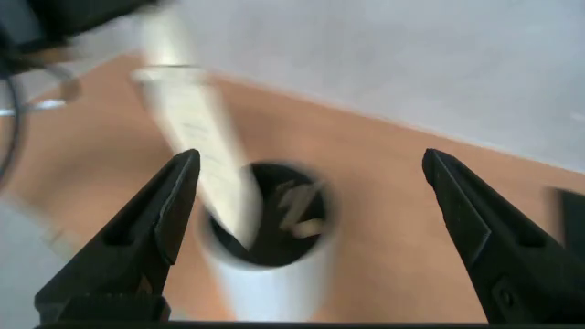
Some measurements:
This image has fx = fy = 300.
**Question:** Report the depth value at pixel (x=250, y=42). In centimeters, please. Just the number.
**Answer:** 77.2

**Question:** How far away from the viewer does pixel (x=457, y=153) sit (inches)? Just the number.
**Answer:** 26.5

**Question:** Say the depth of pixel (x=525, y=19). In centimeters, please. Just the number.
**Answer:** 47.7

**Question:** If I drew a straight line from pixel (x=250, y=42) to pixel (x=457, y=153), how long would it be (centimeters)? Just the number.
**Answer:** 57.1

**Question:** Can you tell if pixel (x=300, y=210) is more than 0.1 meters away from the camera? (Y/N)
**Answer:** Y

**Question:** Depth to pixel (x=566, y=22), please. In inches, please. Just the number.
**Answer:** 18.0

